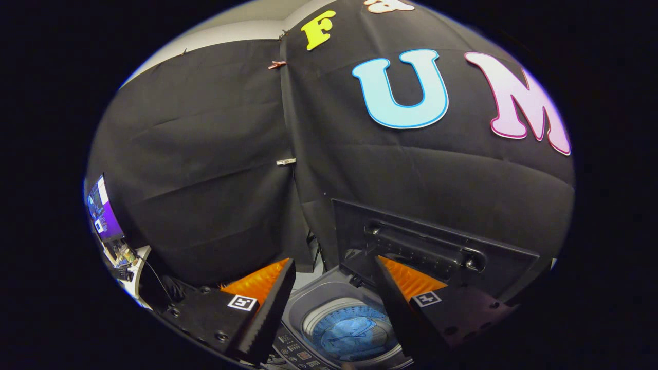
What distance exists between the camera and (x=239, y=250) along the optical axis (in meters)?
0.78

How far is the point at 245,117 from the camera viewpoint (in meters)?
0.71

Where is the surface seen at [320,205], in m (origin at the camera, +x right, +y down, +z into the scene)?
(-0.074, 0.089, 0.933)

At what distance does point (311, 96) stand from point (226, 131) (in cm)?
46.0

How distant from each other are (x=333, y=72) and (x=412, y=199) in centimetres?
65.4

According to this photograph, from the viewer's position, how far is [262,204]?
2.798 feet

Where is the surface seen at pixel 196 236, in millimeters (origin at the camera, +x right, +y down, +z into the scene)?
(-681, 251, 597)

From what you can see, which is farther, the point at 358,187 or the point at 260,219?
the point at 260,219

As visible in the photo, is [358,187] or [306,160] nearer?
[358,187]

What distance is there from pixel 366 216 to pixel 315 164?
0.61m

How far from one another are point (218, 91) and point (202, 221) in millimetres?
784

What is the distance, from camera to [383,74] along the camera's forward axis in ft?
1.33

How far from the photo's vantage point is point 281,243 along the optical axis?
3.198ft

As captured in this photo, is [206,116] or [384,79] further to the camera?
[206,116]

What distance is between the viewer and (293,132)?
84.7 cm

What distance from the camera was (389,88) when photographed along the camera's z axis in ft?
1.38

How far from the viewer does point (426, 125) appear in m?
0.40

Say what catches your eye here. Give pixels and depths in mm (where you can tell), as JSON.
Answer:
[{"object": "bright screen", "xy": [103, 210]}, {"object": "washing machine", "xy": [308, 308]}, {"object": "long handle", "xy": [426, 252]}, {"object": "black cloth wall", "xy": [205, 180], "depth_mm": 629}]
